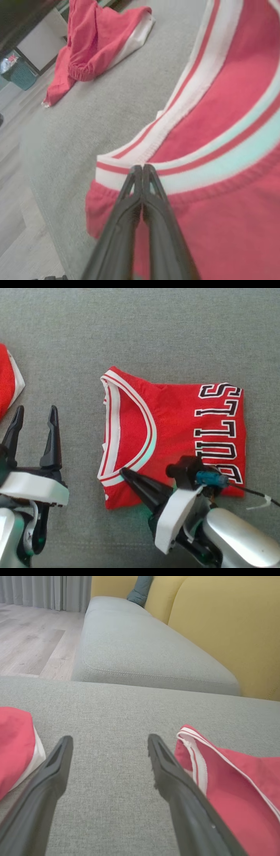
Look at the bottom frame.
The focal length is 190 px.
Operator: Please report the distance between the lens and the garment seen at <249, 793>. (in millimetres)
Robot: About 187 millimetres
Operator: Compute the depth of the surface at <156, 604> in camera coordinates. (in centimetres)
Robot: About 176.5 centimetres
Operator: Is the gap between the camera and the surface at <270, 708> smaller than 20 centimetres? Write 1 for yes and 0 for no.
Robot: 0
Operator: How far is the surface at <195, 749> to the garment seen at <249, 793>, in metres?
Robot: About 0.064 metres
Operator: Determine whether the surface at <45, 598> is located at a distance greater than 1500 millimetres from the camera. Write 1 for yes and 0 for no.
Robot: 1
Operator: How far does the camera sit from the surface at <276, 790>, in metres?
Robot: About 0.202 metres
